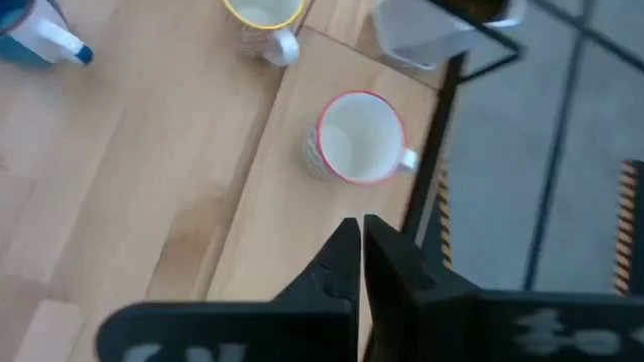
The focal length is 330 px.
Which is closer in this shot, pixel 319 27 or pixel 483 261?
pixel 319 27

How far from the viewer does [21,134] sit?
342 mm

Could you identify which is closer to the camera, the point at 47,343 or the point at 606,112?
the point at 47,343

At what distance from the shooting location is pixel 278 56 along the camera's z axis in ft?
1.211

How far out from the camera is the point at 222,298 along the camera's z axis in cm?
36.1

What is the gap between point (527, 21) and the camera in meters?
1.788

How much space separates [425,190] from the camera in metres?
0.446

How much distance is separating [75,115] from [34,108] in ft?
0.124

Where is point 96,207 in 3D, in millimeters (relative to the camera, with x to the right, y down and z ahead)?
(-247, 29, 359)

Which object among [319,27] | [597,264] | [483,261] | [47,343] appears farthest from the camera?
[597,264]

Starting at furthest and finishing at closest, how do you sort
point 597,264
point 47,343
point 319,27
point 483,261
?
1. point 597,264
2. point 483,261
3. point 319,27
4. point 47,343

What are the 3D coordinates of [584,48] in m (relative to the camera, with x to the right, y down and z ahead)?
(1.521, -0.769, 1.909)

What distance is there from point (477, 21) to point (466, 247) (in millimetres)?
1451

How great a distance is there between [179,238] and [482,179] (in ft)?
5.183

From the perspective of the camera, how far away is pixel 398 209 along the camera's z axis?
426mm

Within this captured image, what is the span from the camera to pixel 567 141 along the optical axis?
1.820m

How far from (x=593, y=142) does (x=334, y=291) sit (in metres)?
2.407

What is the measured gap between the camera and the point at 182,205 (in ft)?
1.270

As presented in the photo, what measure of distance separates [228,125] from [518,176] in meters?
1.723

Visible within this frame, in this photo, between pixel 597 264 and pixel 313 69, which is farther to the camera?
pixel 597 264

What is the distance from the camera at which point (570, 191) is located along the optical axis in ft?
5.952

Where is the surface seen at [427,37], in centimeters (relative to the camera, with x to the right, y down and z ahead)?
(12.6, -17.2, 39.5)

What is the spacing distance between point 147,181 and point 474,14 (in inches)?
16.04
